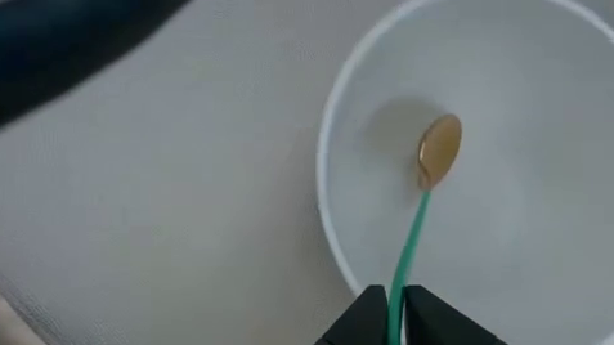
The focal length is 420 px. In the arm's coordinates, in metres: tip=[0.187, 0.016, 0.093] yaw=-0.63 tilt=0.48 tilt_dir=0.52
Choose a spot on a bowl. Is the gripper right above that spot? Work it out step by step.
Bowl: pixel (550, 231)
Spot straight below the gripper: (336, 290)
Gap right in the image ≈ 0.112 m
Gap up in the image ≈ 0.031 m
Image right, in the arm's axes = (cos(yaw), sin(yaw)) = (cos(-0.63), sin(-0.63)) = (0.808, -0.589)
Image up, in the arm's axes = (-sin(yaw), cos(yaw)) = (0.589, 0.808)
Move = gap right · image right + gap up · image up = 0.112 · (0.808, -0.589) + 0.031 · (0.589, 0.808) = (0.109, -0.041) m
New position = tip + move = (0.187, 0.016) + (0.109, -0.041) = (0.296, -0.025) m
Length of the move = √(0.109² + (-0.041)²) = 0.116 m
Lined up (within 0.02 m)? 0.116 ≥ 0.02, so no
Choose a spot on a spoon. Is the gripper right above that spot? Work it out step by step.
Spoon: pixel (440, 139)
Spot straight below the gripper: (336, 290)
Gap right in the image ≈ 0.054 m
Gap up in the image ≈ 0.079 m
Image right, in the arm's axes = (cos(yaw), sin(yaw)) = (cos(-0.63), sin(-0.63)) = (0.808, -0.589)
Image up, in the arm's axes = (-sin(yaw), cos(yaw)) = (0.589, 0.808)
Move = gap right · image right + gap up · image up = 0.054 · (0.808, -0.589) + 0.079 · (0.589, 0.808) = (0.090, 0.032) m
New position = tip + move = (0.187, 0.016) + (0.090, 0.032) = (0.277, 0.048) m
Length of the move = √(0.090² + 0.032²) = 0.096 m
Lined up (within 0.02 m)? 0.096 ≥ 0.02, so no
